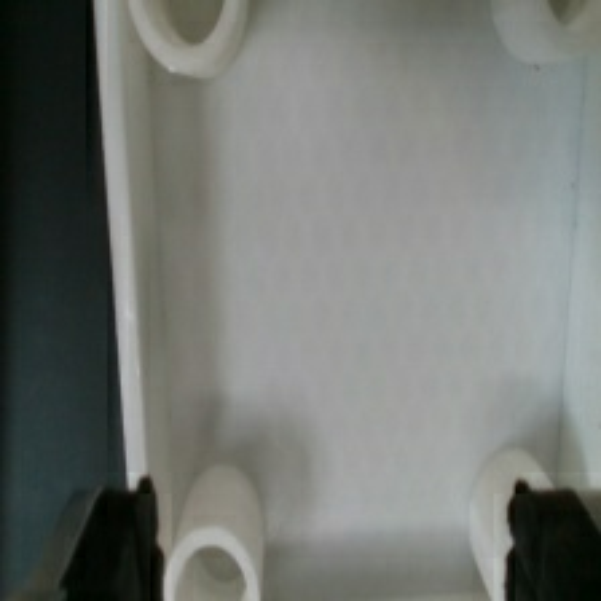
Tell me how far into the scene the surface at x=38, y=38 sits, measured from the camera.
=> Roughly 14.6 cm
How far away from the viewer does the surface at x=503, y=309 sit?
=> Roughly 16.2 cm
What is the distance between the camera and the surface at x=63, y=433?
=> Roughly 16.5 cm
